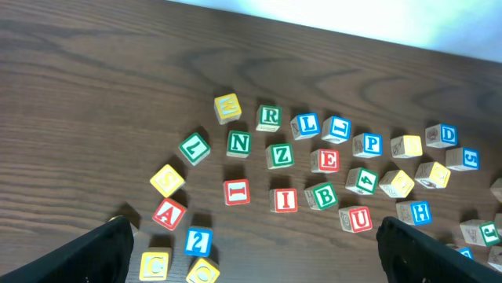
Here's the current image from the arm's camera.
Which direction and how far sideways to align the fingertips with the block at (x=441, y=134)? Just about 0.300 metres to the right.
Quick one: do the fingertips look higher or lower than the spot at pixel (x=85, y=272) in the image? In the image, the fingertips appear higher than the spot at pixel (x=85, y=272).
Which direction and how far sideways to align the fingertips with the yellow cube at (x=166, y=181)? Just about 0.105 metres to the left.
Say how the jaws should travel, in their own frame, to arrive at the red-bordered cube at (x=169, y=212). It's 0.099 metres to the left, 0.138 metres down and 0.166 metres forward.
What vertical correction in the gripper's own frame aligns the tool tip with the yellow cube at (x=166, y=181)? For the arm to point straight at the yellow cube at (x=166, y=181), its up/down shift in the gripper frame is 0.108 metres down.
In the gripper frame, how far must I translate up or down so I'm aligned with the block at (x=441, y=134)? The up/down move of the end effector in its own frame that lines it up with the block at (x=441, y=134) is 0.093 metres down.
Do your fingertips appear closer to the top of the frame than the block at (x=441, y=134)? No.
